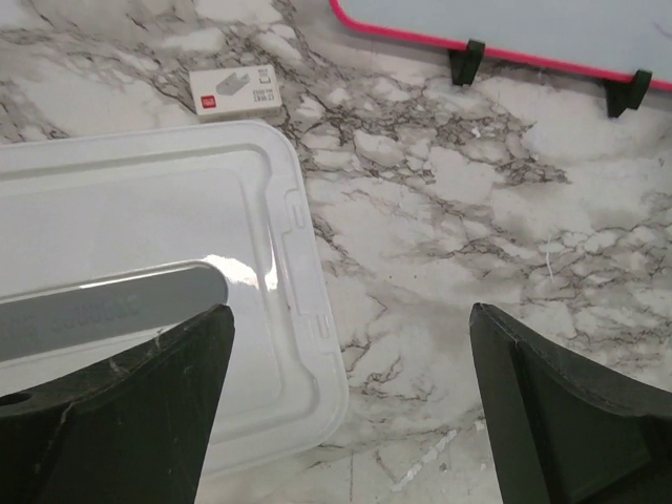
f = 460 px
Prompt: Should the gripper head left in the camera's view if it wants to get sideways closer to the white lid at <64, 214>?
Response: Yes.

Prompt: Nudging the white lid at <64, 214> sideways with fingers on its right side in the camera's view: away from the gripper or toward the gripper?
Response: Away from the gripper.

